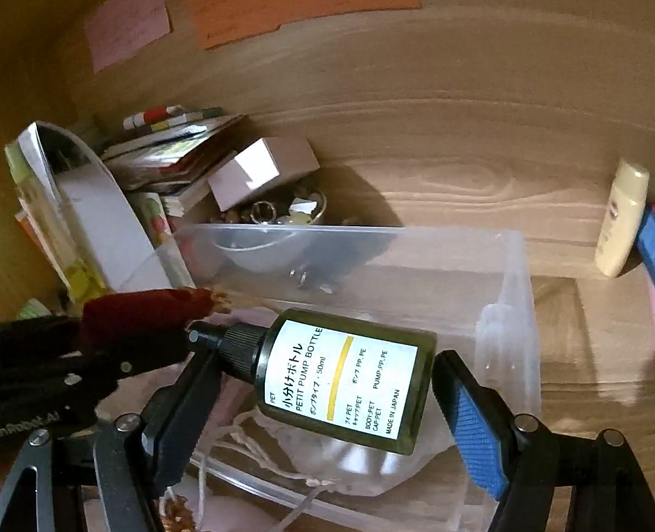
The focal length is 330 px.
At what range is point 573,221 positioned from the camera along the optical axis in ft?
0.816

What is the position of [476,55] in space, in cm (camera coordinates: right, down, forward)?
(11.5, -16.2, 20.0)

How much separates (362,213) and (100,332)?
25.7cm

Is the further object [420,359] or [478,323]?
[478,323]

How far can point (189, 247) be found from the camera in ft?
0.892

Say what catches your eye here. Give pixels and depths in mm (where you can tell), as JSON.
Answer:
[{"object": "cream tube", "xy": [622, 220]}, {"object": "pouch", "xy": [141, 311], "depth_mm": 137}, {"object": "white drawstring bag", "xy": [357, 457]}, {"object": "dark green pump bottle", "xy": [346, 376], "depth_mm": 88}]

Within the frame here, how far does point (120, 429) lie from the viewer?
0.063m

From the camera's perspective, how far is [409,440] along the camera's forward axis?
0.083 metres

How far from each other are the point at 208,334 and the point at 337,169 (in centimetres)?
22.5

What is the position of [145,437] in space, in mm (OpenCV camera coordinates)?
(-43, 41, 63)

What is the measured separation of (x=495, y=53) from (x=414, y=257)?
0.572 feet

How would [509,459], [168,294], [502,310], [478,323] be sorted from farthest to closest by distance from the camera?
[478,323]
[502,310]
[168,294]
[509,459]

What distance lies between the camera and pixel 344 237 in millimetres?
211

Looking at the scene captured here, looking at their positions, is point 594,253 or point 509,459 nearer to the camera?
point 509,459

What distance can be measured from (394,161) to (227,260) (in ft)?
0.558

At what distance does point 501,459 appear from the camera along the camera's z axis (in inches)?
2.32

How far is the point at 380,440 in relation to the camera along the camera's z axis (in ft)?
0.278

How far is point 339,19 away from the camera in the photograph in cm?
21.6
